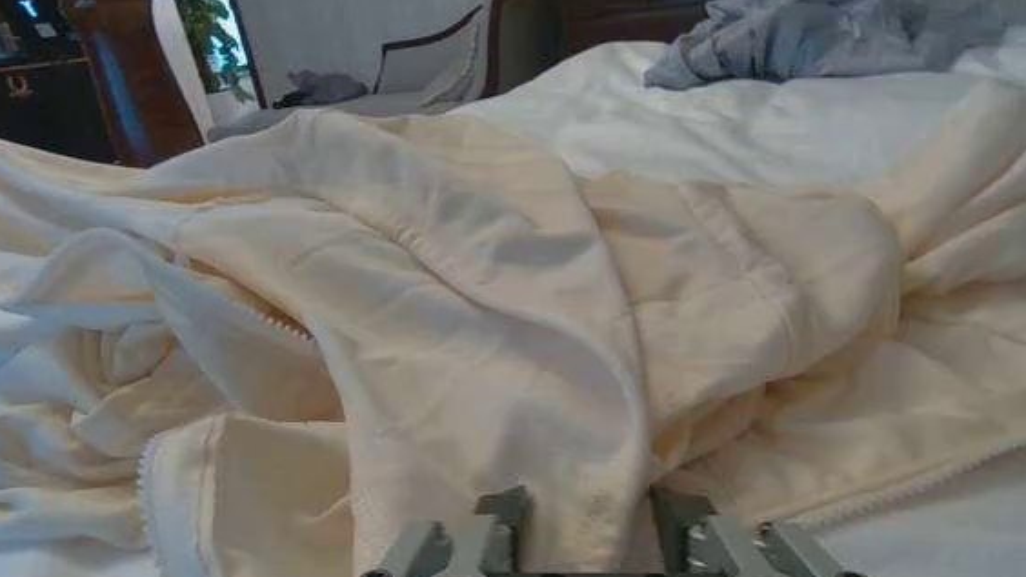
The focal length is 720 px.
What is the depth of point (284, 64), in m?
4.191
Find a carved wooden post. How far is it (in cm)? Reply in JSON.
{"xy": [108, 10], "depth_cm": 75.9}
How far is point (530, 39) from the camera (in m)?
3.183
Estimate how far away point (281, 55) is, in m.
4.177
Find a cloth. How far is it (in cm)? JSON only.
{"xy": [806, 28], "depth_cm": 99.0}
